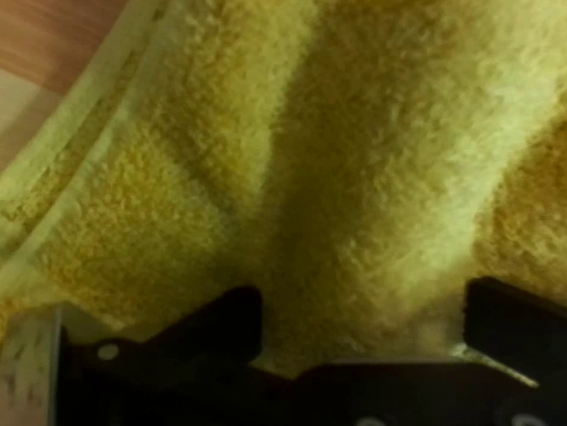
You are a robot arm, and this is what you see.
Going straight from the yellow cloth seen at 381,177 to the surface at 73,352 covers 8.0 cm.
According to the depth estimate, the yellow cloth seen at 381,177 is 11.0 cm from the camera.
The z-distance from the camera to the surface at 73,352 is 9.1 cm.
